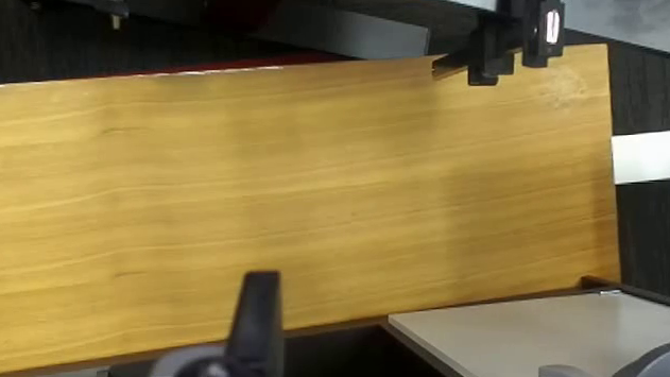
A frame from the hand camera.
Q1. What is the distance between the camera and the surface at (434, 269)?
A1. Its depth is about 89 cm.

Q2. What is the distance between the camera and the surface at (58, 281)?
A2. Its depth is about 81 cm.

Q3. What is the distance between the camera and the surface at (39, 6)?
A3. Its depth is about 112 cm.

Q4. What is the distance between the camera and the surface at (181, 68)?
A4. Its depth is about 113 cm.

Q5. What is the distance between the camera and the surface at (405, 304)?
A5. Its depth is about 89 cm.

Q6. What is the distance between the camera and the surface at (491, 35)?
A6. Its depth is about 54 cm.

